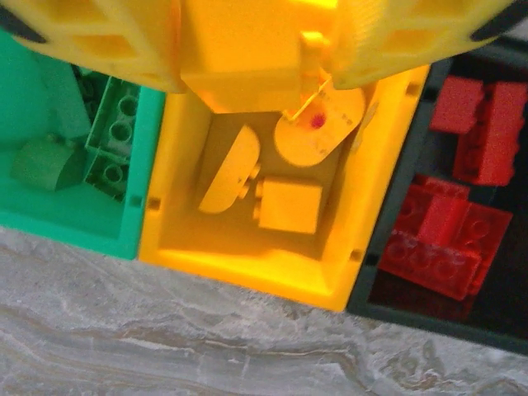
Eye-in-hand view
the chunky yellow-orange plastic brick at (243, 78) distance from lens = 78 mm
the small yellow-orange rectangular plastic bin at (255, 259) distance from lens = 195 mm
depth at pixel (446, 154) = 237 mm
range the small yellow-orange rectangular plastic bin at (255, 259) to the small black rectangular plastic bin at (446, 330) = 118 mm
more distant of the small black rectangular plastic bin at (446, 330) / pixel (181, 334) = Pixel (181, 334)
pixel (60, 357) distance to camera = 284 mm
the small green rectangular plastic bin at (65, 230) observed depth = 176 mm
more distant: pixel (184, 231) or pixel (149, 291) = Pixel (149, 291)
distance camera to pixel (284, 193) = 212 mm
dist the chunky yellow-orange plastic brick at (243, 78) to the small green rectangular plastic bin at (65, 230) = 151 mm
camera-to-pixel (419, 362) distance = 275 mm
